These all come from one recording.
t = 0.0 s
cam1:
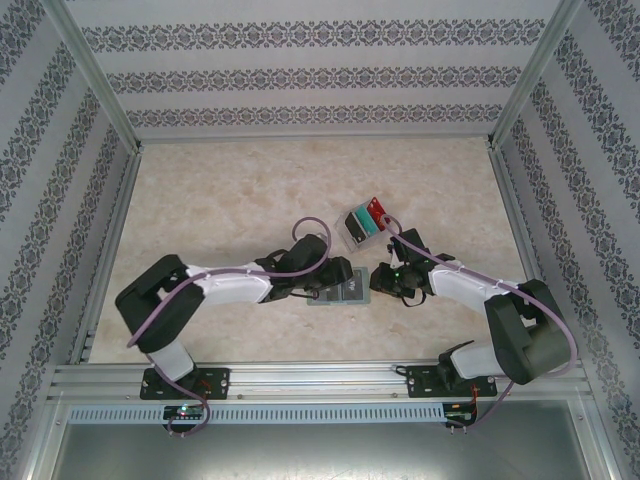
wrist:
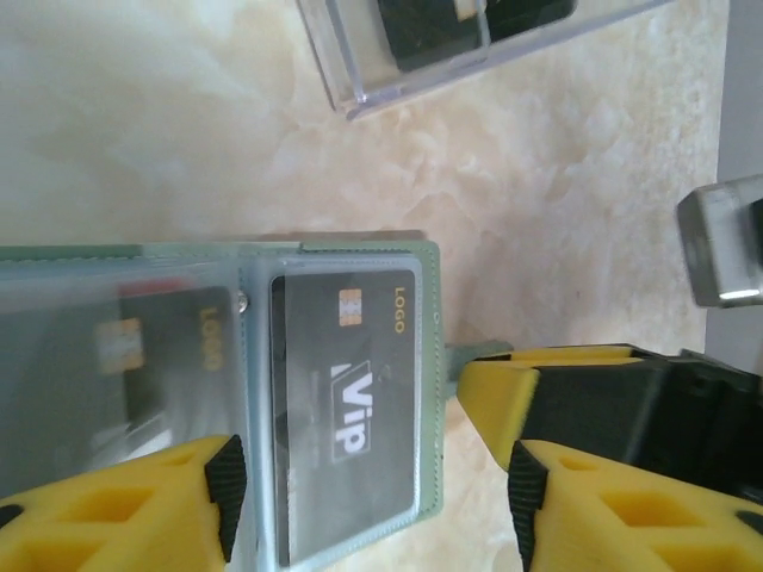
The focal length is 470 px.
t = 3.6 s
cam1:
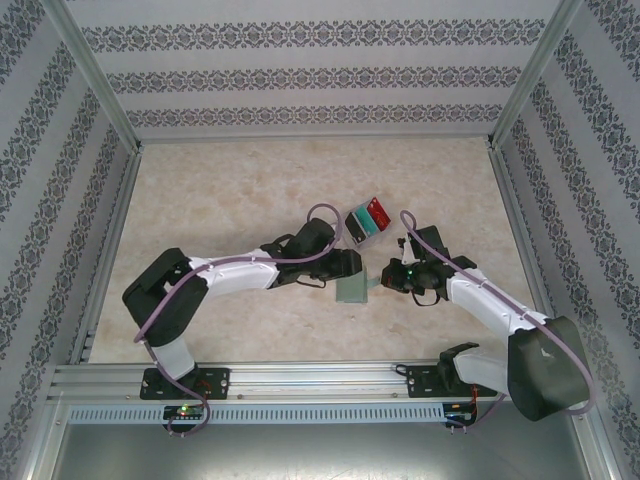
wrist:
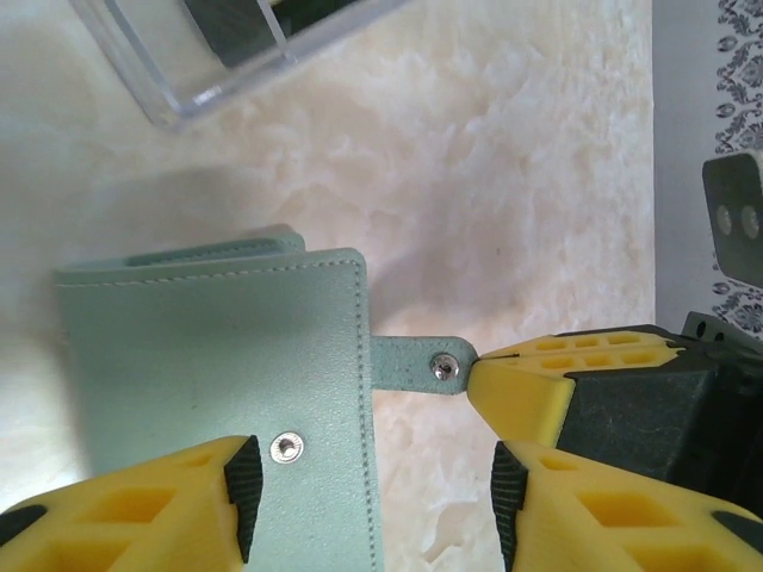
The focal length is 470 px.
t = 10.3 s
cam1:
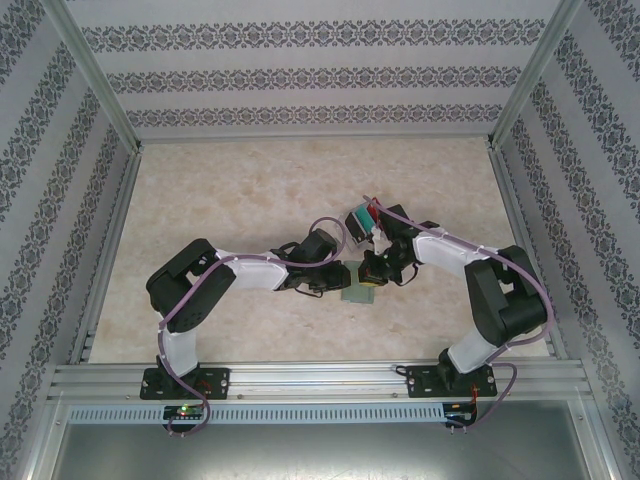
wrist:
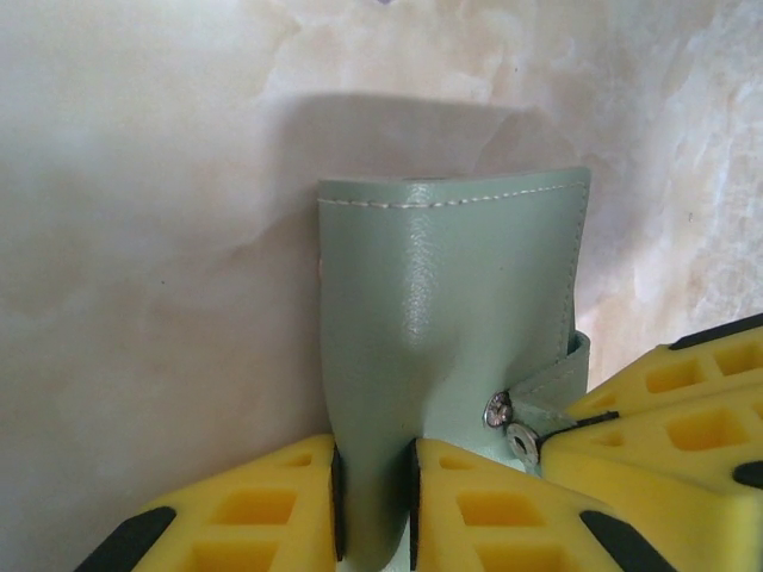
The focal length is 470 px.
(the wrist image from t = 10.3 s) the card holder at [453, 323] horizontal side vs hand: Right.
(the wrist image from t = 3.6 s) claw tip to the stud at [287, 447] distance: 44mm.
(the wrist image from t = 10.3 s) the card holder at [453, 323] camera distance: 86mm.
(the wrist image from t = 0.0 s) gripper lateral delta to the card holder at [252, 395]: 34mm left.
